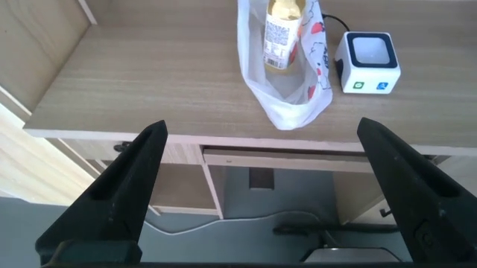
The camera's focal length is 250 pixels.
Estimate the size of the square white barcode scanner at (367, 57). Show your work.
Physical size: about 12.7 cm
Endpoints: (367, 32), (367, 93)
Apparent size = 93 - 32 = 61 px
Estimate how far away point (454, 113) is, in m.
0.48
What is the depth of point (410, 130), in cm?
46.1
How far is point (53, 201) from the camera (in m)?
1.01
